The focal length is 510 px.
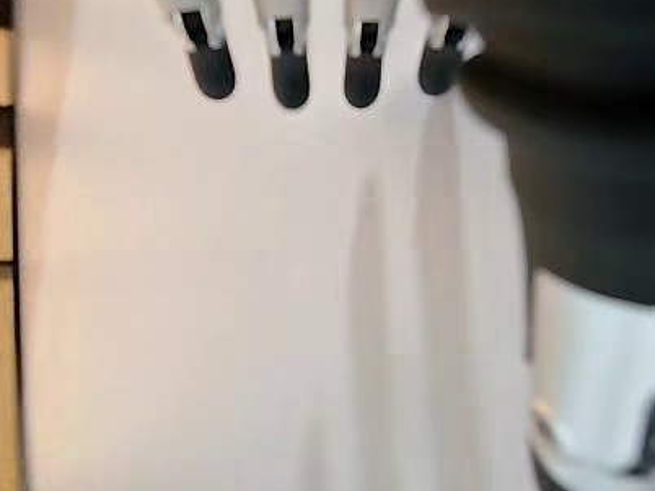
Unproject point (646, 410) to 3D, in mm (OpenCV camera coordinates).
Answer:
(43, 22, 67)

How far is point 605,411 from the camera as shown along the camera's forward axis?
0.070m

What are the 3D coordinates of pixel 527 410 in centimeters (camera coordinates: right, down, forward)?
(8.7, 7.2, 21.9)

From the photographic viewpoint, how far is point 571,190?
60 millimetres

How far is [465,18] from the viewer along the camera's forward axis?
2.50 inches

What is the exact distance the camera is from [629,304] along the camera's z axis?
62mm

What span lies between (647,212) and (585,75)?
17 millimetres

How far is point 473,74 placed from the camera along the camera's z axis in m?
0.067

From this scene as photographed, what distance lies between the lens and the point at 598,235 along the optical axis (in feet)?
0.197

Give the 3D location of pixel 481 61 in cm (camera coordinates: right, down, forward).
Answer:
(2.0, -2.4, 6.6)

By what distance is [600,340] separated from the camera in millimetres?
65

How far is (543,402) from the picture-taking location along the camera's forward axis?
0.251 feet

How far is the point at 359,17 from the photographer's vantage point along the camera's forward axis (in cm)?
16.1

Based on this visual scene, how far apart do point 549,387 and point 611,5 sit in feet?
0.169
